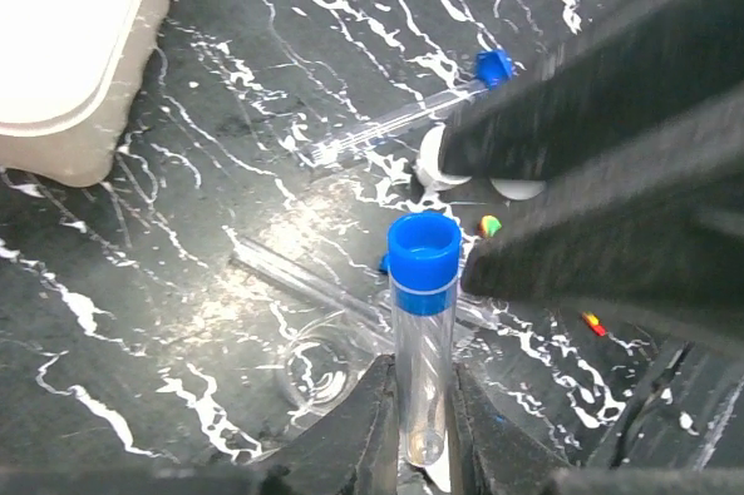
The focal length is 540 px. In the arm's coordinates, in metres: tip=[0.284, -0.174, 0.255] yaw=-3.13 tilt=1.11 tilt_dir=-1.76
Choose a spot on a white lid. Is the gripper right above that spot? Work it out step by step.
White lid: at (14, 57)
Where the gripper would land: (296, 394)
Offset right in the picture: about -0.135 m
Offset up in the picture: about 0.124 m
Picture right, in the arm's axes = (cos(yaw), sin(yaw)) = (cos(-3.13), sin(-3.13)) = (-1.000, -0.012)
Picture up, in the arm's axes = (-sin(yaw), cos(yaw)) = (0.012, -1.000)
Move = offset right * picture right + offset up * picture up = -0.135 * (-1.000, -0.012) + 0.124 * (0.012, -1.000) = (0.136, -0.122) m
Target = tip + move = (0.284, -0.174) + (0.136, -0.122) = (0.420, -0.296) m
Distance to move = sqrt(0.136^2 + (-0.122)^2) = 0.183 m
Lined up (within 0.02 m)? 0.183 >= 0.02, so no
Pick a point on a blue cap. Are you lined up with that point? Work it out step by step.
Blue cap: at (424, 237)
Where the gripper would land: (296, 394)
Offset right in the picture: about -0.021 m (measured parallel to the ground, though from here the point appears right of the landing spot)
Offset up in the picture: about 0.019 m
Picture right, in the arm's axes = (cos(yaw), sin(yaw)) = (cos(-3.13), sin(-3.13)) = (-1.000, -0.012)
Picture up, in the arm's axes = (-sin(yaw), cos(yaw)) = (0.012, -1.000)
Move = offset right * picture right + offset up * picture up = -0.021 * (-1.000, -0.012) + 0.019 * (0.012, -1.000) = (0.021, -0.019) m
Target = tip + move = (0.284, -0.174) + (0.021, -0.019) = (0.305, -0.193) m
Distance to move = sqrt(0.021^2 + (-0.019)^2) = 0.028 m
Lined up (within 0.02 m)? 0.028 >= 0.02, so no
